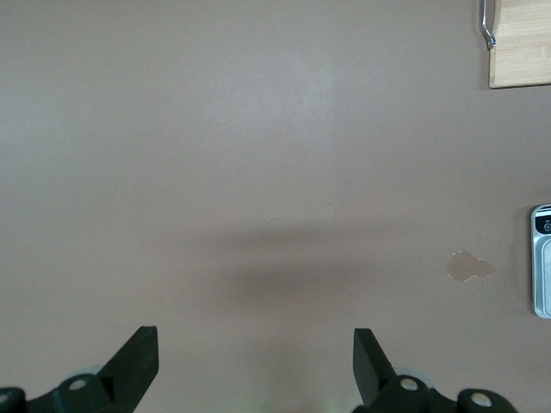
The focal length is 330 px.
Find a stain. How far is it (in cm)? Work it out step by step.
Location: (470, 267)
Endpoints: (449, 258), (483, 277)
Span in pixels = sqrt((483 - 449)**2 + (277 - 258)**2) = 39 px
Real span ~ 7.2 cm
Distance = focal length * real span / span in pixels = 330 * 7.2 / 39 = 60.9 cm
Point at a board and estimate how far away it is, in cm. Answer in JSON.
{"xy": [521, 43], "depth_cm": 52.5}
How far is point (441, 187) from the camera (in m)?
0.574
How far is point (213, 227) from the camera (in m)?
0.606
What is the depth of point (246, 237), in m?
0.606
